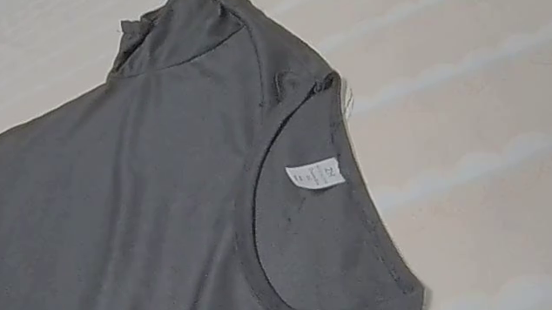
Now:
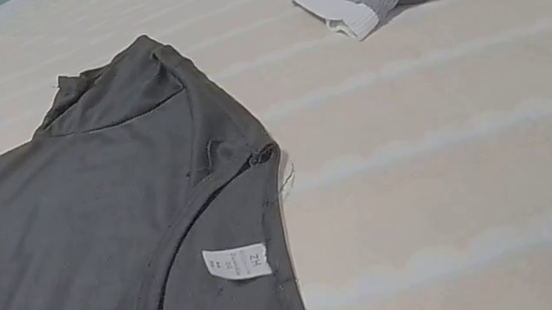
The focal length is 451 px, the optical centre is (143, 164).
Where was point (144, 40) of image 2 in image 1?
out of view
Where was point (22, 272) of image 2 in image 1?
[121, 203]
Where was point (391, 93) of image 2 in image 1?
[431, 20]
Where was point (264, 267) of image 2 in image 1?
[338, 177]
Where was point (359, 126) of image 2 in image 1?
[405, 52]
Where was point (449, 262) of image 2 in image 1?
[489, 162]
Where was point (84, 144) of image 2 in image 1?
[155, 85]
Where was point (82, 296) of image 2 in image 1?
[183, 216]
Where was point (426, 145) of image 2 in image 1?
[464, 66]
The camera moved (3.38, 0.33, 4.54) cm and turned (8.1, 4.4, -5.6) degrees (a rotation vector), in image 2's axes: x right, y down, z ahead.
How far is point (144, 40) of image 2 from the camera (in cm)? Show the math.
In image 1: out of view, so can't triangulate
Estimated depth ≈ 50.0 cm
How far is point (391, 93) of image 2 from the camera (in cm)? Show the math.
In image 1: (431, 20)
Lens distortion: too large to triangulate
Estimated depth ≈ 26.9 cm
